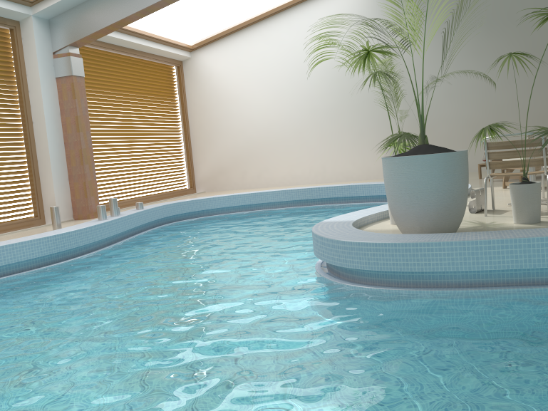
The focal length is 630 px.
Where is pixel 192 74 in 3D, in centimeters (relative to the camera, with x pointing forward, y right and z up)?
(1437, -183, 296)

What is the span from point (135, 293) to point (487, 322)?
283 centimetres

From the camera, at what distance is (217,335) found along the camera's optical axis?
3641 millimetres

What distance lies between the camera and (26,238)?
6.88 meters

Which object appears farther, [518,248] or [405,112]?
[405,112]

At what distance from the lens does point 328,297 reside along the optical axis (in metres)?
4.32

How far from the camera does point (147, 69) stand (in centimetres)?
1349

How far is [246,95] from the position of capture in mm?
14036

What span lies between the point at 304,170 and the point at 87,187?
17.7 feet

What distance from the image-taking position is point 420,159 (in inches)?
182

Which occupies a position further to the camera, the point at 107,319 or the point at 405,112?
the point at 405,112

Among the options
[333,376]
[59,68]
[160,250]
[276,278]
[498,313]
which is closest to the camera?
[333,376]

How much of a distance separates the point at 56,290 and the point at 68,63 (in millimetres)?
5143

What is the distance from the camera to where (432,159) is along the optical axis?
4.59 metres

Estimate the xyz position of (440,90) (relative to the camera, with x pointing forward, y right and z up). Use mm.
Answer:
(12749, 3374, 2320)

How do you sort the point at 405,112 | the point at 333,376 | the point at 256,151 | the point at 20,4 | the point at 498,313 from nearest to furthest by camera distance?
the point at 333,376 → the point at 498,313 → the point at 20,4 → the point at 405,112 → the point at 256,151

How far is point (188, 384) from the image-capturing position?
2.90m

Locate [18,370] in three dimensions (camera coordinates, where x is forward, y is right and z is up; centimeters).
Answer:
(336, -135, -87)

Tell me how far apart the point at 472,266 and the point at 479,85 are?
9286mm

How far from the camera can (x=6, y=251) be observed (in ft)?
21.4

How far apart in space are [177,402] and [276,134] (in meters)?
11.5

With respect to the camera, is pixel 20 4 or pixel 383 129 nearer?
pixel 20 4

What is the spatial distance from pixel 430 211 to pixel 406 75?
8.83 m
